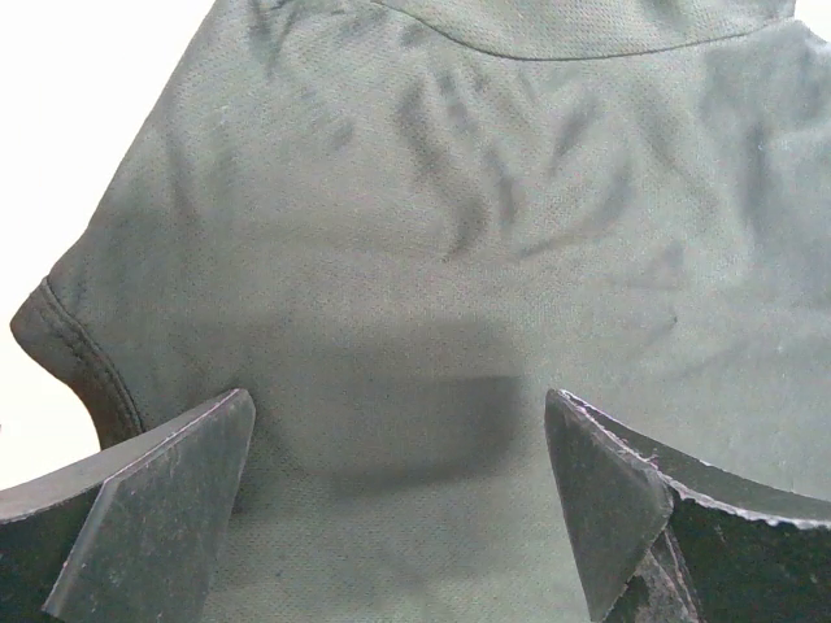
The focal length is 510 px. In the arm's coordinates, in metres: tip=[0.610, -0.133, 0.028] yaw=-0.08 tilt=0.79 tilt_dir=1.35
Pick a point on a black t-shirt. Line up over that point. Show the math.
Black t-shirt: at (396, 217)
Where the gripper would land: (392, 391)
Gap right in the picture ≈ 0.001 m
Gap up in the picture ≈ 0.053 m
Picture right, in the arm's axes = (cos(yaw), sin(yaw)) = (cos(-0.08), sin(-0.08)) = (0.997, -0.080)
Picture up, in the arm's axes = (-sin(yaw), cos(yaw)) = (0.080, 0.997)
Move = gap right * picture right + gap up * picture up = 0.001 * (0.997, -0.080) + 0.053 * (0.080, 0.997) = (0.005, 0.053) m
Goal = tip + move = (0.610, -0.133) + (0.005, 0.053) = (0.615, -0.080) m
Distance to move = sqrt(0.005^2 + 0.053^2) = 0.053 m
Lined up before the move (within 0.02 m)? 0.053 >= 0.02, so no
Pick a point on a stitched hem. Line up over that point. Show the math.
Stitched hem: at (49, 336)
Where the gripper would land: (392, 391)
Gap right in the picture ≈ -0.097 m
Gap up in the picture ≈ 0.018 m
Picture right, in the arm's axes = (cos(yaw), sin(yaw)) = (cos(-0.08), sin(-0.08)) = (0.997, -0.080)
Picture up, in the arm's axes = (-sin(yaw), cos(yaw)) = (0.080, 0.997)
Move = gap right * picture right + gap up * picture up = -0.097 * (0.997, -0.080) + 0.018 * (0.080, 0.997) = (-0.095, 0.026) m
Goal = tip + move = (0.610, -0.133) + (-0.095, 0.026) = (0.515, -0.107) m
Distance to move = sqrt((-0.095)^2 + 0.026^2) = 0.098 m
Lined up before the move (within 0.02 m)? 0.098 >= 0.02, so no
